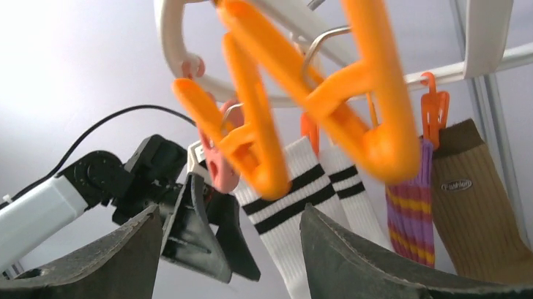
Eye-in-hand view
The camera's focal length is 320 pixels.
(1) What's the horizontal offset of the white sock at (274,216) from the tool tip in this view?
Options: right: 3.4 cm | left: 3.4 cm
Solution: right: 3.4 cm
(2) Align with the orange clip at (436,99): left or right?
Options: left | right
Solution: right
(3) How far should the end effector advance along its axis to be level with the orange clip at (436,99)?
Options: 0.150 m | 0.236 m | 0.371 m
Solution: 0.150 m
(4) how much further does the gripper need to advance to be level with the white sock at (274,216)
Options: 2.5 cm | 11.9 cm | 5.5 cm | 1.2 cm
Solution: 5.5 cm
